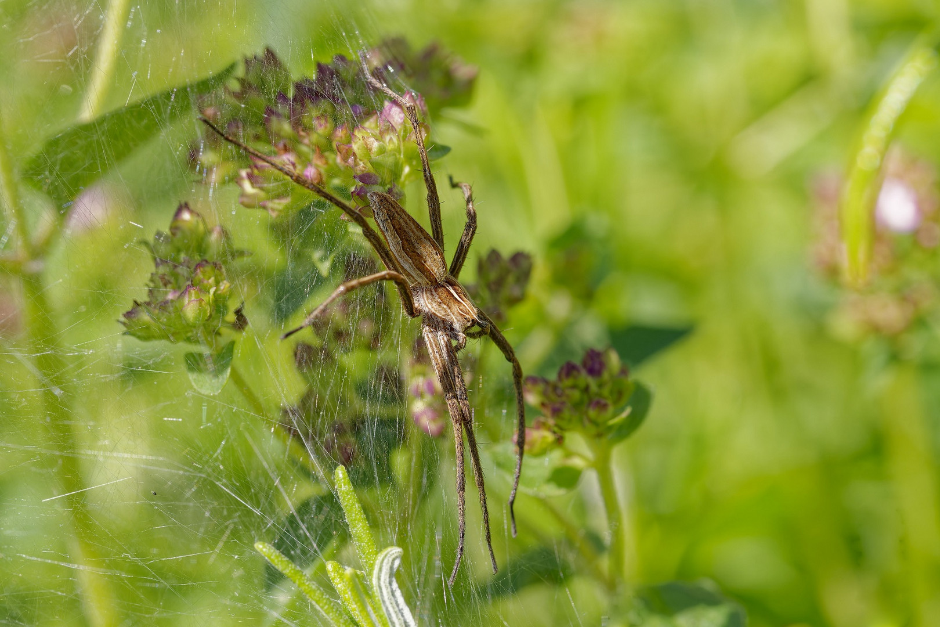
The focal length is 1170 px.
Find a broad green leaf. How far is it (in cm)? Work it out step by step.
Pixel: (110, 139)
Opposite edges: (33, 184), (234, 68)
Apparent size = sqrt((234 - 33)^2 + (184 - 68)^2) = 232 px
Real size: about 1.8 cm
Depth = focal length * real size / apparent size = 1170 * 1.8 / 232 = 9.1 cm
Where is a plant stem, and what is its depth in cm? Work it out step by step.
Pixel: (610, 508)
Opposite edges: (600, 439), (619, 582)
Apparent size = sqrt((619 - 600)^2 + (582 - 439)^2) = 144 px
Real size: about 1.3 cm
Depth = focal length * real size / apparent size = 1170 * 1.3 / 144 = 10.6 cm
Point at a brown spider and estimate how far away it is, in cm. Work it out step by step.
Pixel: (426, 299)
Opposite edges: (362, 54), (512, 532)
Apparent size = sqrt((512 - 362)^2 + (532 - 54)^2) = 501 px
Real size: about 4.0 cm
Depth = focal length * real size / apparent size = 1170 * 4.0 / 501 = 9.3 cm
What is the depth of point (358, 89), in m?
0.094
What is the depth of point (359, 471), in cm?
8.7
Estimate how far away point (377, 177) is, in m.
0.093
